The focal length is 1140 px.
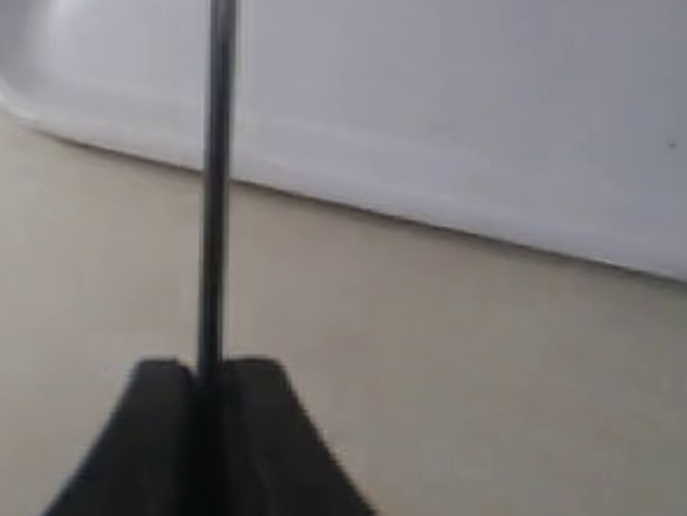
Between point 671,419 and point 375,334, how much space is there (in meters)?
0.063

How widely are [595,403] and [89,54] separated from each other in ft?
0.480

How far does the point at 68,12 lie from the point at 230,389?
0.203 m

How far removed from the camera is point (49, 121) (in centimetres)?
27.6

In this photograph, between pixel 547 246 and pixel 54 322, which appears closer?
pixel 547 246

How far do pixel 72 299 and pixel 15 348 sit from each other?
0.019 metres

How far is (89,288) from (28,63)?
0.200 ft

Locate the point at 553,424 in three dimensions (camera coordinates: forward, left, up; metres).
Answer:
(0.254, -0.044, -0.035)

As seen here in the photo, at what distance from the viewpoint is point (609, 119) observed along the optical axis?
10.24 inches

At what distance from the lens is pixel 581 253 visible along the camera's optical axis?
25.0 cm

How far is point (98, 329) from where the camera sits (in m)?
0.273

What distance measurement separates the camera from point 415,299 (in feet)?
0.861

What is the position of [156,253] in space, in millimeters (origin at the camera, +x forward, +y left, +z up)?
(274, 45, 1)

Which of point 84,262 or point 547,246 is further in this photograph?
point 84,262

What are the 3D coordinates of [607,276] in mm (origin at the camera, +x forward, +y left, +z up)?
(257, -56, -3)

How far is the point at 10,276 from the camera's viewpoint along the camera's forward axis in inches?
10.97

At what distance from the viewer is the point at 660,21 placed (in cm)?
26.1

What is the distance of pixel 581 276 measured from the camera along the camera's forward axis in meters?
0.257

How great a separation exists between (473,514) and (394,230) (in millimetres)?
63

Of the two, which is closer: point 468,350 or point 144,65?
point 468,350

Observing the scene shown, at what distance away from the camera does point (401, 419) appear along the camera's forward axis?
259mm
